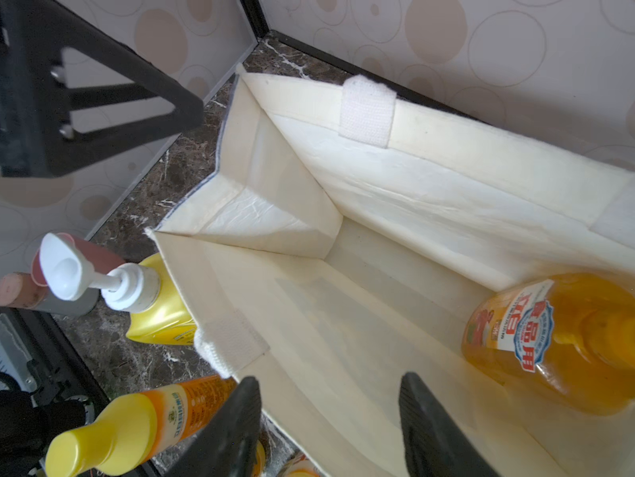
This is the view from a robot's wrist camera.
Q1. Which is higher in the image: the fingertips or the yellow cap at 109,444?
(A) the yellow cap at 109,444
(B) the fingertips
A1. (B)

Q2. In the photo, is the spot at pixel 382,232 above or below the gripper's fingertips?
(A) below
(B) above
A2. (B)

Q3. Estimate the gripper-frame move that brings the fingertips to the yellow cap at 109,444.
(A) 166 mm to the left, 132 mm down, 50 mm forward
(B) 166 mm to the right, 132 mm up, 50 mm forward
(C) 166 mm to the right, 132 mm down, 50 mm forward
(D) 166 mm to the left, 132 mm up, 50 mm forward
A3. (A)

